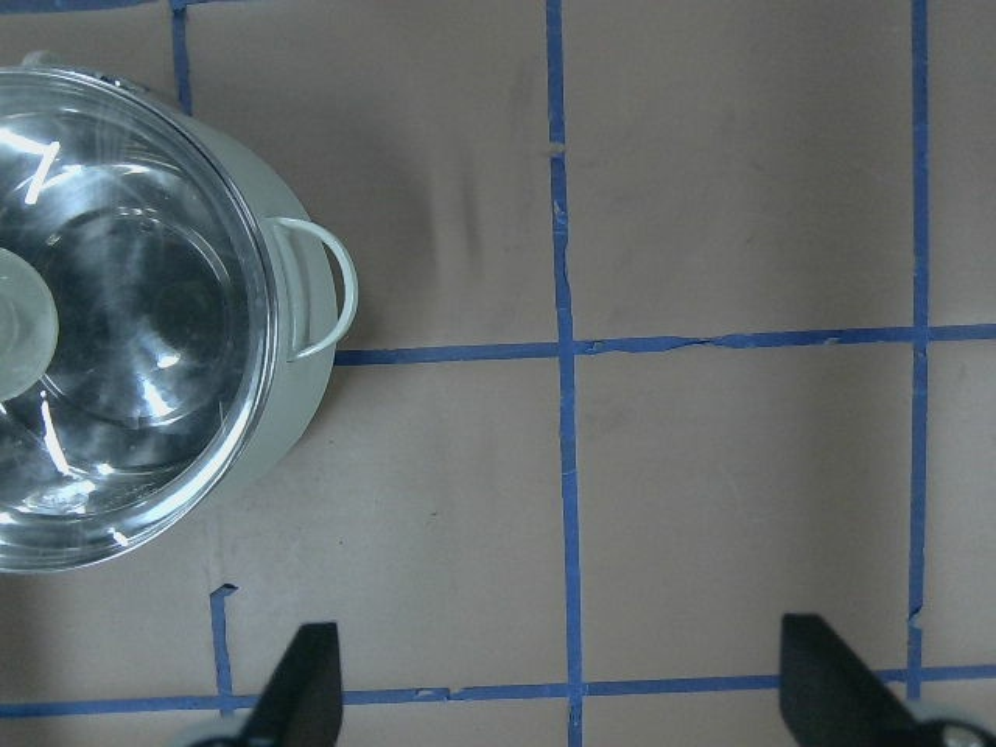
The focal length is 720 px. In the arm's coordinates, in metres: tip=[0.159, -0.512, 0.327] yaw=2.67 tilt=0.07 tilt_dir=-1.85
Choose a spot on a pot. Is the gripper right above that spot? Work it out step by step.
Pot: at (171, 322)
Where the gripper would land: (527, 446)
Error right in the picture ≈ -0.215 m
Error up in the picture ≈ 0.085 m
Picture right, in the arm's axes = (cos(yaw), sin(yaw)) = (cos(2.67), sin(2.67)) = (-0.891, 0.454)
Picture up, in the arm's axes = (-sin(yaw), cos(yaw)) = (-0.454, -0.891)
Move = error right · picture right + error up · picture up = -0.215 · (-0.891, 0.454) + 0.085 · (-0.454, -0.891) = (0.153, -0.173) m
New position = tip + move = (0.159, -0.512) + (0.153, -0.173) = (0.312, -0.685) m
Distance to move = √(0.153² + (-0.173)²) = 0.231 m
Lined up (within 0.02 m)? 0.231 ≥ 0.02, so no
